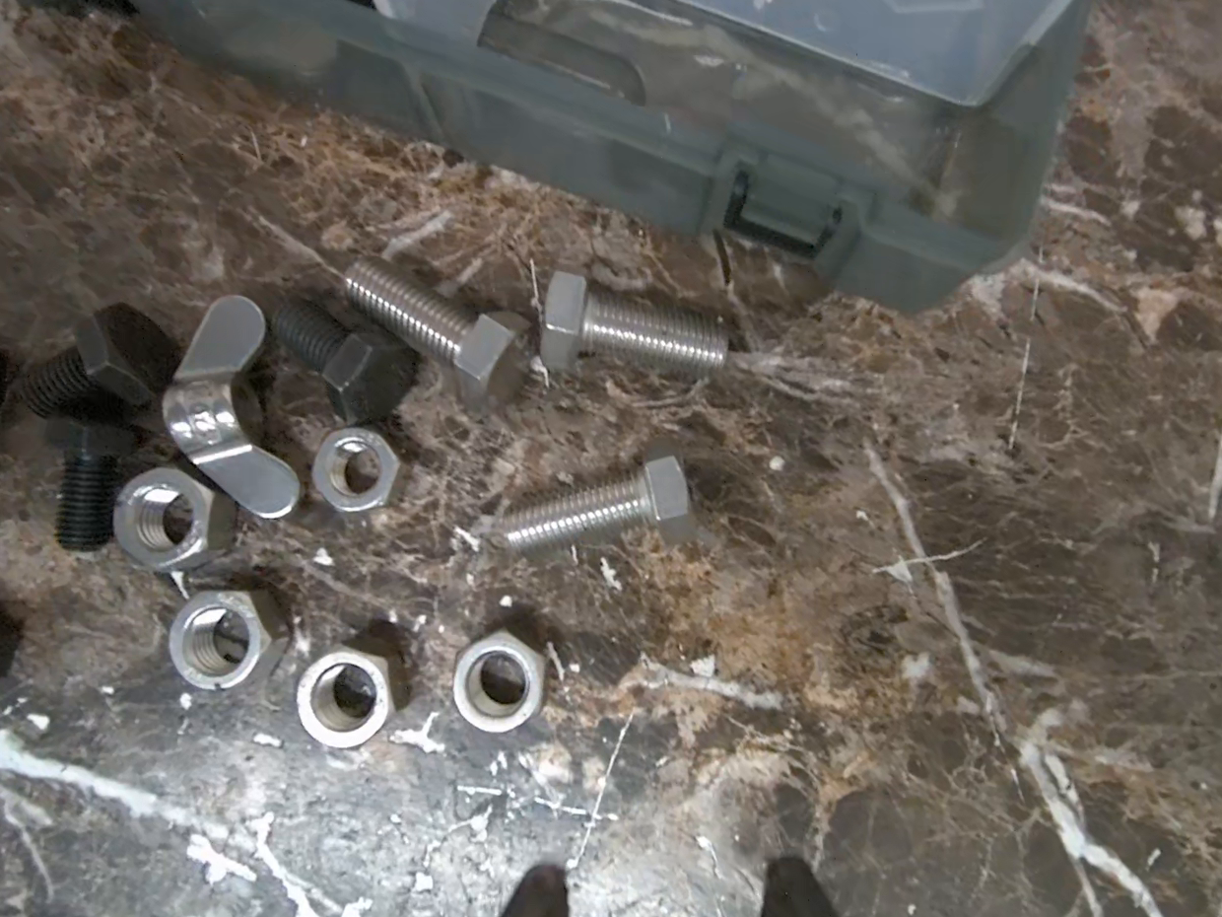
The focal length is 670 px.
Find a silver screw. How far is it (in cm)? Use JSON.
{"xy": [553, 522], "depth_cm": 17.5}
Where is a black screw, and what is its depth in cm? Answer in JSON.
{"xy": [93, 444], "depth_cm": 16.9}
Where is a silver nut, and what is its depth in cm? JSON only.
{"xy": [231, 625], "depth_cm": 18.2}
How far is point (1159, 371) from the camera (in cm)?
20.2
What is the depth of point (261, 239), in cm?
19.0
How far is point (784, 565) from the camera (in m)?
0.193
